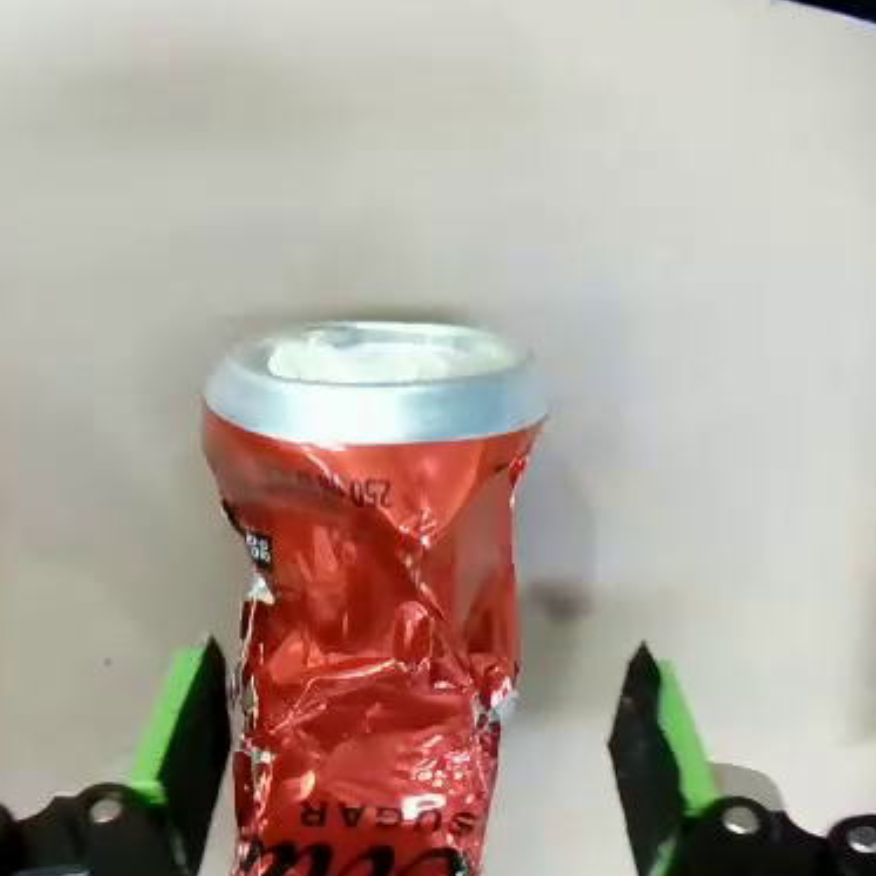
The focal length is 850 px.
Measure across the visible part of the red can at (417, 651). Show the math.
Physical span ≈ 4.2 cm
Edges: (243, 651), (517, 651)
Apparent span = 517 - 243 = 274 px
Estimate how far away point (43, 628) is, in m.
0.161
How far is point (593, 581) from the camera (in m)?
0.164
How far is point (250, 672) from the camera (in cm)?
12.8
